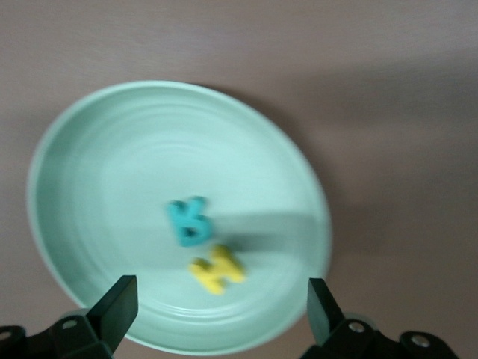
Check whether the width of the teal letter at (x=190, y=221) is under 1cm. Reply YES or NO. NO.
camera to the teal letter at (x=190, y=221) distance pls 20.0cm.
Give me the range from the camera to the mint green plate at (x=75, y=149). 19.4cm.
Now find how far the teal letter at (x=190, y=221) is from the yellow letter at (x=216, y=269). 4.2cm.
